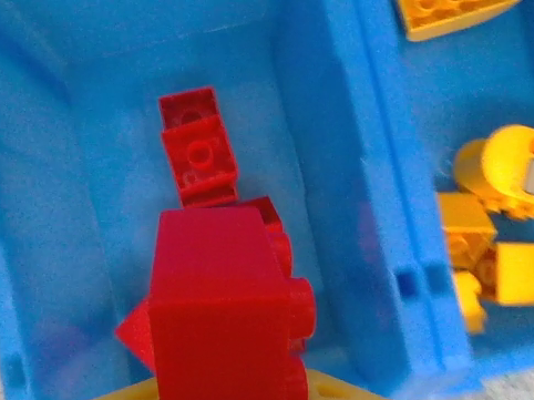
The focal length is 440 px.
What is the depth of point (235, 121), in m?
0.263
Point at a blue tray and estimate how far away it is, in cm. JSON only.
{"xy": [347, 118], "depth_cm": 16.2}
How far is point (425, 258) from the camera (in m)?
0.150
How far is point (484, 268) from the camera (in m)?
0.239
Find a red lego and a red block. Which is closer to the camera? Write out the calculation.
Red lego: at (226, 309), depth ≈ 5.3 cm
Red block: at (199, 152), depth ≈ 22.7 cm
Comparison: 5.3 < 22.7
Answer: red lego
